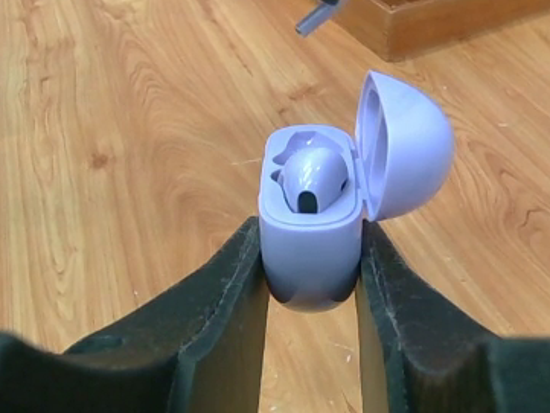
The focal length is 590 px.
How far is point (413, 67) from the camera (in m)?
0.527
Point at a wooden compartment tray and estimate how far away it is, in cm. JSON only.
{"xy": [427, 0], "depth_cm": 52.2}
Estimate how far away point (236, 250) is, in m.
0.121
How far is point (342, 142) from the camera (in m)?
0.131
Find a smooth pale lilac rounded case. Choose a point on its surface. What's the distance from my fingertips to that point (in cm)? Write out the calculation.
Where the fingertips would meet: at (314, 234), depth ≈ 14.9 cm
Smooth pale lilac rounded case: at (396, 156), depth ≈ 10.7 cm
Forward = object depth − fingertip depth = 10.7 − 14.9 = -4.2 cm
Right of the fingertips ≈ 1.7 cm
Down from the fingertips ≈ -2.0 cm
Straight-line distance = √(forward² + right² + down²) = √((-4.2)² + 1.7² + (-2.0)²) = 5.0 cm
